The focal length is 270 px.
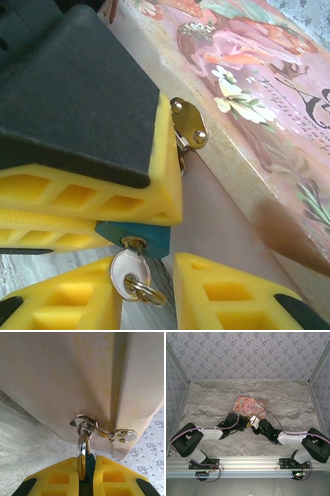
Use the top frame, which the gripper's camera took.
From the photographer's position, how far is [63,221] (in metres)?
0.071

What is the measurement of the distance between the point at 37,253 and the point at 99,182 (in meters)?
0.048

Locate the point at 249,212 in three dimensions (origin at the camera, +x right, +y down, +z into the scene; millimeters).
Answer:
(30, 17, 98)

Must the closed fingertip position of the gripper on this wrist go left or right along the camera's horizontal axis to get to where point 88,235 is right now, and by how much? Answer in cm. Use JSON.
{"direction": "left", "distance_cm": 1.7}

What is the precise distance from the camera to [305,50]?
0.200 meters

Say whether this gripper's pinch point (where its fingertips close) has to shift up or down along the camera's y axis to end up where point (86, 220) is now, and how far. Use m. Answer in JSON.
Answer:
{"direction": "up", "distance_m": 0.020}

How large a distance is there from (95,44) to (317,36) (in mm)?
491

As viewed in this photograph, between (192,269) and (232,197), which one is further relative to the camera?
(232,197)

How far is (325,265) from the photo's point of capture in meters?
0.083

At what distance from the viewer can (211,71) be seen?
0.401 ft

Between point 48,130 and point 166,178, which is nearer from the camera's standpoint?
point 48,130

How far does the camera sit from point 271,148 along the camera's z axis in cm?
10.4

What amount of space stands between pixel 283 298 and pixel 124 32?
0.403 ft

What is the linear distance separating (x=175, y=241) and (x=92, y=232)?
65 millimetres

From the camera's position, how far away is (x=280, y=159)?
0.337 feet

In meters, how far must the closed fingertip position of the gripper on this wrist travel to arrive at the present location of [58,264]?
0.092

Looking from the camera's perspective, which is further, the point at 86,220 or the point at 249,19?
the point at 249,19

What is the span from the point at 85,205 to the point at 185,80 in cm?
6.9

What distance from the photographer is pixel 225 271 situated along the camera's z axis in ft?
0.254

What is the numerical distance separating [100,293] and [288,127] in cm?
10.1

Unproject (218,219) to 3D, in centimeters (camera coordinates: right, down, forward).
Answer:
(2.1, 2.2, 11.0)

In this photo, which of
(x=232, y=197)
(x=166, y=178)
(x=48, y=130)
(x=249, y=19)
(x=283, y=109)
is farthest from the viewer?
(x=249, y=19)

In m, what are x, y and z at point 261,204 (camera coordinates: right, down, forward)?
(0.033, 0.013, 0.094)

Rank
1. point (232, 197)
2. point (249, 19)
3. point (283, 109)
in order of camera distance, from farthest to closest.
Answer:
point (249, 19)
point (283, 109)
point (232, 197)

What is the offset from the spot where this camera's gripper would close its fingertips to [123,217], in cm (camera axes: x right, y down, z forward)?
(-0.5, -2.1, -2.1)

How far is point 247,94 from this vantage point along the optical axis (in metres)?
0.123

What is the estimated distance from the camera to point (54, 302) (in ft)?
0.220
